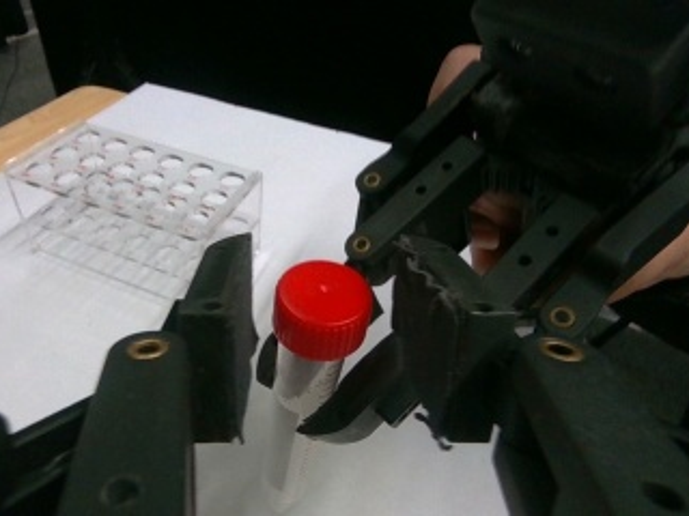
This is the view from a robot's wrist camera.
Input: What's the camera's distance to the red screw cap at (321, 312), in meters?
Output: 0.098 m.
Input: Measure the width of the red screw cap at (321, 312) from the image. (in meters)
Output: 0.021 m.
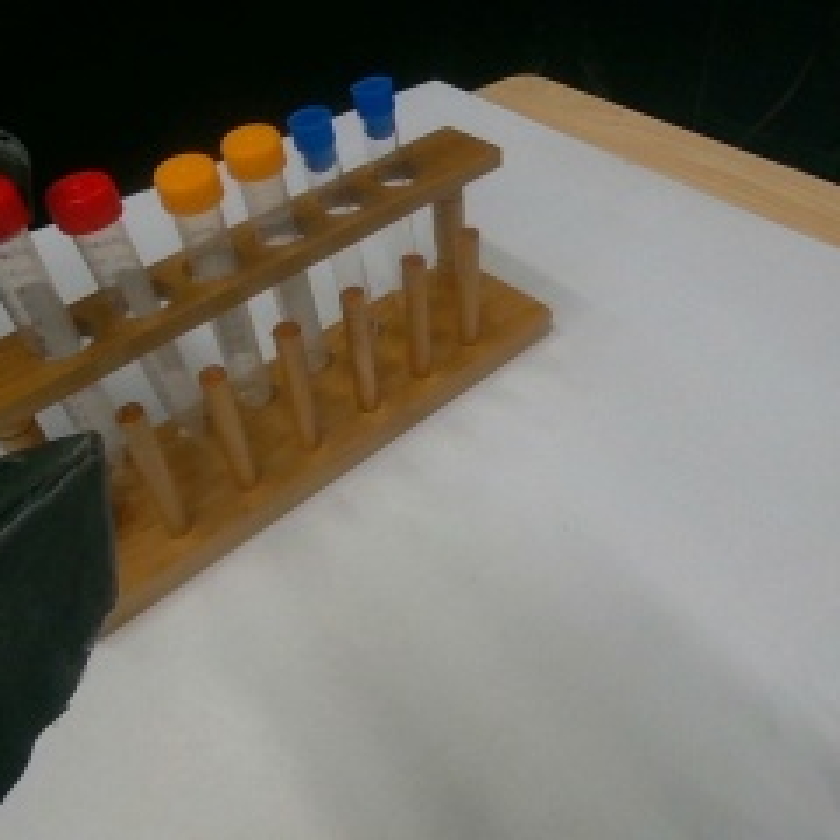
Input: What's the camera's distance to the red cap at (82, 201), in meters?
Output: 0.225 m.
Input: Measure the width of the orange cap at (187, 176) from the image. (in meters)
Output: 0.019 m.
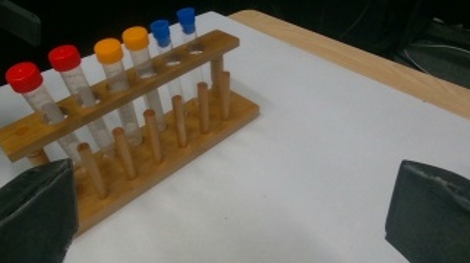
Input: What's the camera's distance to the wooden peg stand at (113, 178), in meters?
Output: 0.295 m.
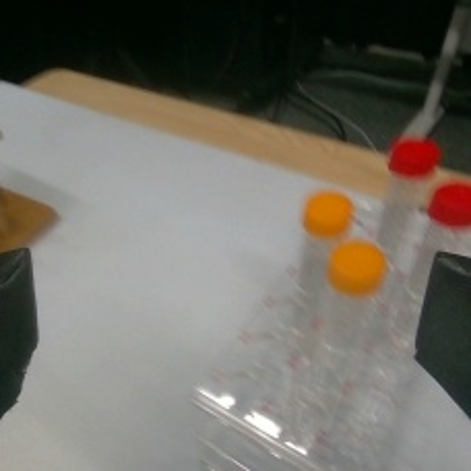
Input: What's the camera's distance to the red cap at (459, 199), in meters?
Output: 0.179 m.
